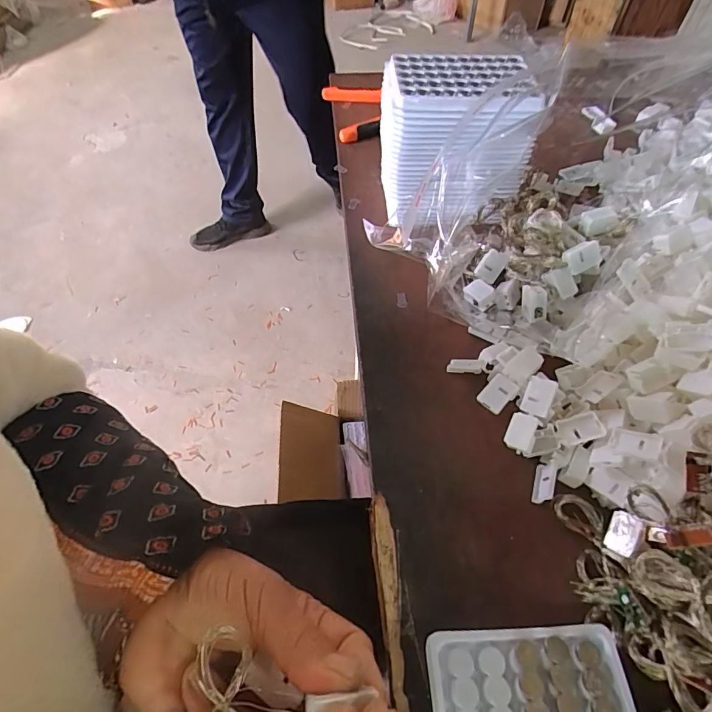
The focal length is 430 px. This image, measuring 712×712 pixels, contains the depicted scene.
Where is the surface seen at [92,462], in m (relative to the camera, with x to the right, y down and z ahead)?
(-0.147, 0.059, 0.239)

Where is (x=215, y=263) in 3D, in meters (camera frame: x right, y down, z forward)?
(-0.473, -0.313, 1.439)

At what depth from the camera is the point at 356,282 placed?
405mm

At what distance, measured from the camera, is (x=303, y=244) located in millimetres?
1496

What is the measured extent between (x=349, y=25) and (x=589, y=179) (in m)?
2.444

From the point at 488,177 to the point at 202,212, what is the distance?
1336mm

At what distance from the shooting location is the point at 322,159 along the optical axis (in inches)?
52.78

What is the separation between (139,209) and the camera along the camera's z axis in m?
1.602

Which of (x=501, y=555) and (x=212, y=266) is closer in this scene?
(x=501, y=555)

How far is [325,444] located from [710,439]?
67.7 cm

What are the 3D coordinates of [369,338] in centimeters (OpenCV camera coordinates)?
(1.1, -1.5, 36.7)

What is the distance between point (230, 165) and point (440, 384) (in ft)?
4.075

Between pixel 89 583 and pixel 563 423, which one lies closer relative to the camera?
pixel 89 583

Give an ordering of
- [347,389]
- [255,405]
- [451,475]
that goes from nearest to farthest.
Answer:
1. [451,475]
2. [347,389]
3. [255,405]

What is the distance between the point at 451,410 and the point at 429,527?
0.290 ft

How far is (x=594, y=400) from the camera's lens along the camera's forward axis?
30.6cm

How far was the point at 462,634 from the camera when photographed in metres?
0.221

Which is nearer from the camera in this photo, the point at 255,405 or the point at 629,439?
the point at 629,439

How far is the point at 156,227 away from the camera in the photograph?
1.544m

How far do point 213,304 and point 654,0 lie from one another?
1380 millimetres

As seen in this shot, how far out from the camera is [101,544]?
0.198 metres

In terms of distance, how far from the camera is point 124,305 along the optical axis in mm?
1348

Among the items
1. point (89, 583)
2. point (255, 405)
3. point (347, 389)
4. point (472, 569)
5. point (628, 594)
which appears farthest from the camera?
point (255, 405)
